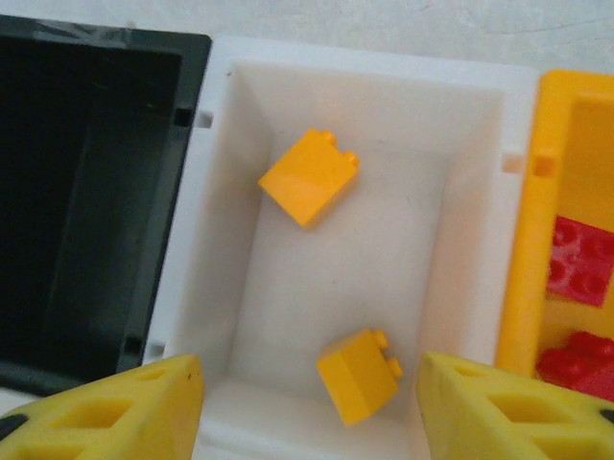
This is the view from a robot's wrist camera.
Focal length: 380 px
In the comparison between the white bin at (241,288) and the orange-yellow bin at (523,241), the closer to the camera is the orange-yellow bin.
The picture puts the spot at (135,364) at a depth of 13.9cm.
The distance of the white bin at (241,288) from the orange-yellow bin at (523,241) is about 13.9cm.
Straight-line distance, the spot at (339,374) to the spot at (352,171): 9.4cm.
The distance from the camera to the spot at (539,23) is 20.5cm.
